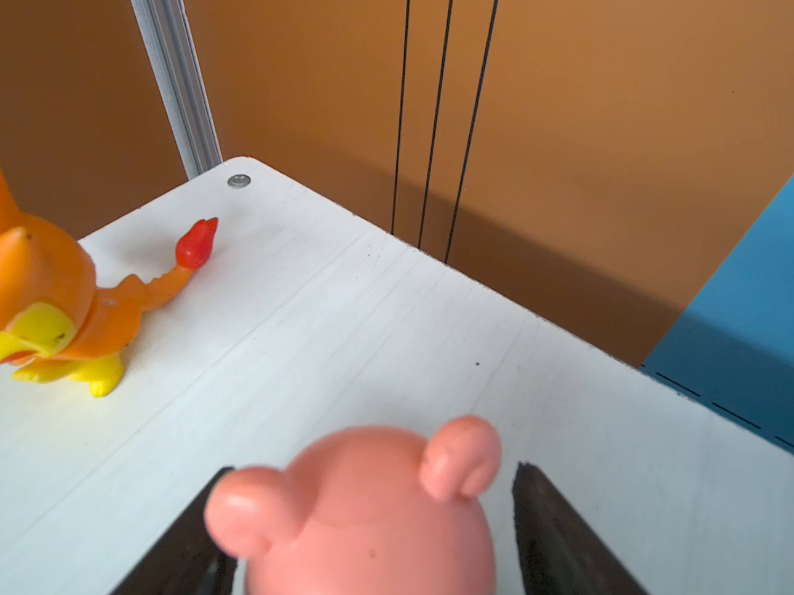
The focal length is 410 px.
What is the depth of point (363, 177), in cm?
47.2
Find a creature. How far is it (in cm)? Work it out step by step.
Pixel: (360, 531)
Edge pixels: (206, 523), (486, 523)
Size in the image = 486 - 206 = 280 px
Real size ≈ 4.2 cm
Distance from the camera = focal length * real size / size in the image = 410 * 4.2 / 280 = 6.2 cm
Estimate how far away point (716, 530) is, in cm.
11.4
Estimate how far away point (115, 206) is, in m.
0.572
